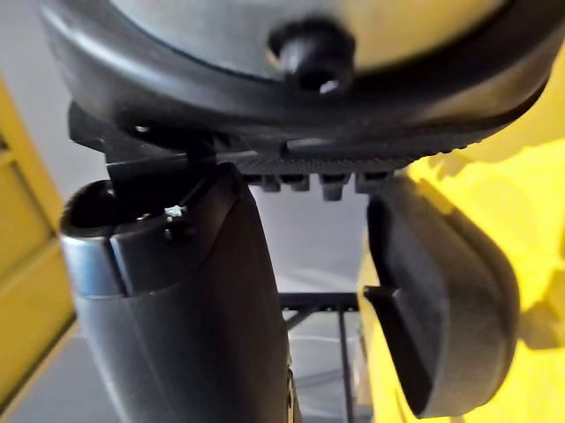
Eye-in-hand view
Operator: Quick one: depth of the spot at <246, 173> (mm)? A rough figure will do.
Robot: 78 mm
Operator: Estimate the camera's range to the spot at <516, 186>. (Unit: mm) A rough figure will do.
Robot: 121 mm
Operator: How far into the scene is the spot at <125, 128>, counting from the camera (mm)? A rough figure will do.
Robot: 59 mm
